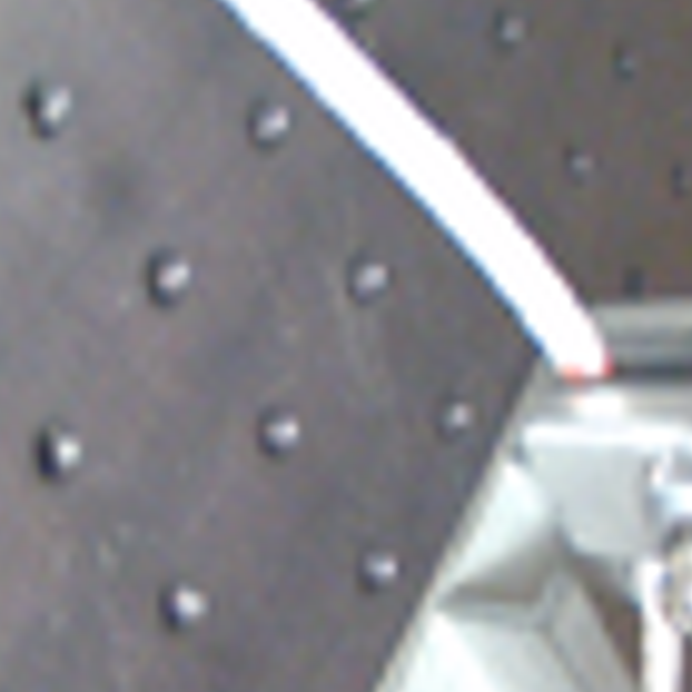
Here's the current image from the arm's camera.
How far back from the lens is the spot at pixel [212, 469]?
(A) 5 centimeters
(B) 26 centimeters
(C) 15 centimeters
(D) 9 centimeters

C

Distance of the spot at pixel [133, 44] from the lens?
(A) 9 centimeters
(B) 24 centimeters
(C) 14 centimeters

C

What's the depth of the spot at pixel [291, 74] in this frame?
(A) 3 centimeters
(B) 9 centimeters
(C) 16 centimeters
(D) 6 centimeters

C

Give me the range from the camera to the spot at pixel [301, 271].
(A) 16 centimeters
(B) 8 centimeters

A

